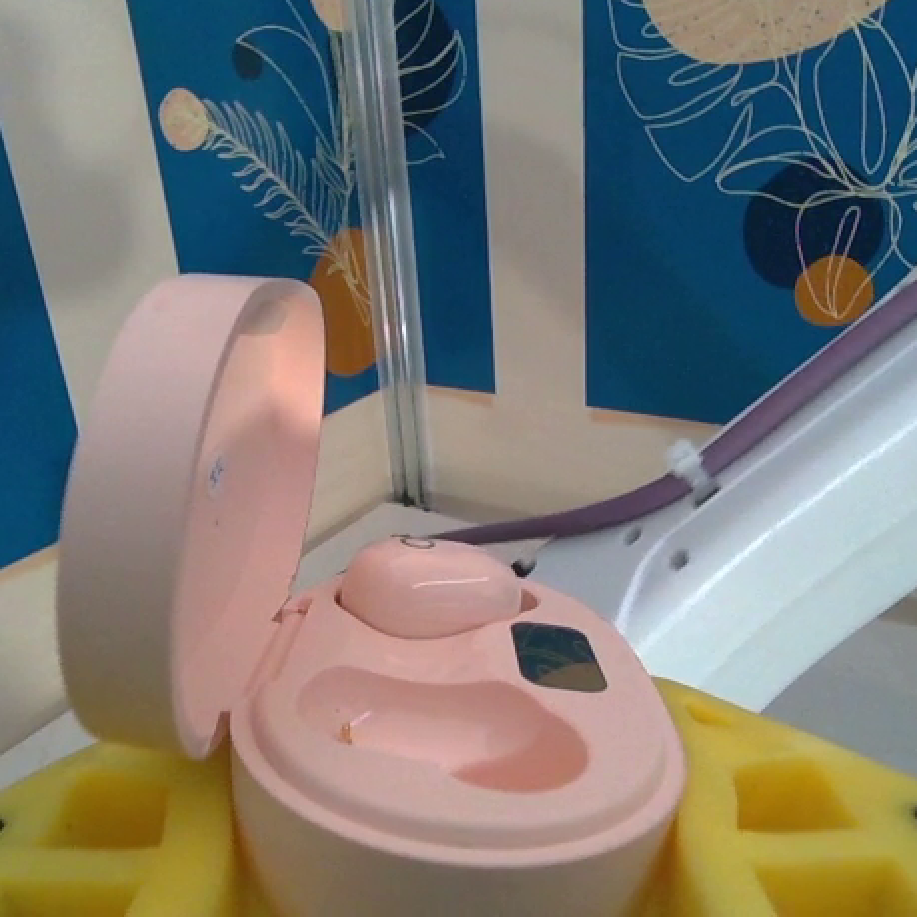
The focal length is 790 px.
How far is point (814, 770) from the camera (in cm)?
6.7
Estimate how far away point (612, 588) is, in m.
0.201
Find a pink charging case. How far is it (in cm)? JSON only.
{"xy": [388, 816], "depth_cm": 5.3}
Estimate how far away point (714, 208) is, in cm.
69.6
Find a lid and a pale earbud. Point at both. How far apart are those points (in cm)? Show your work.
Lid: pixel (152, 546), depth ≈ 5.1 cm
Pale earbud: pixel (414, 588), depth ≈ 8.4 cm
Difference in the image plane ≈ 1.8 cm
Depth difference = 8.4 - 5.1 = 3.3 cm
Total distance = √(difference in the image plane² + depth difference²) = √(1.8² + 3.3²) = 3.8 cm
